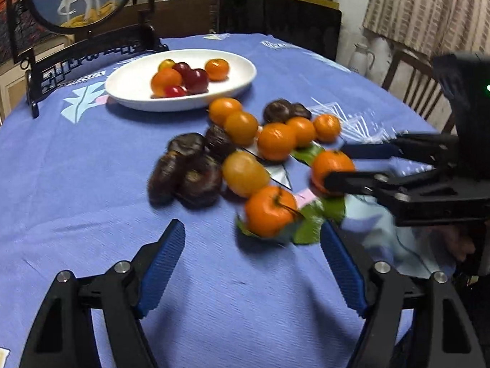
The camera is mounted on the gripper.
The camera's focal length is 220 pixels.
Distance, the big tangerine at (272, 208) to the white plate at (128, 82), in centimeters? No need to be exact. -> It comes to 34 cm.
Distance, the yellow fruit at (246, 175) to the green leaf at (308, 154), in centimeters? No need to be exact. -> It comes to 10 cm.
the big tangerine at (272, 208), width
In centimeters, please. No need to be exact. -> My estimate is 4 cm.
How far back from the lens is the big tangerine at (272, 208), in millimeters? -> That's 152 mm.
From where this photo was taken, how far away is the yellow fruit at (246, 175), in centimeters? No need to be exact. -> That's 17 cm.
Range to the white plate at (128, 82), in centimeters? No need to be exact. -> Around 33 cm.
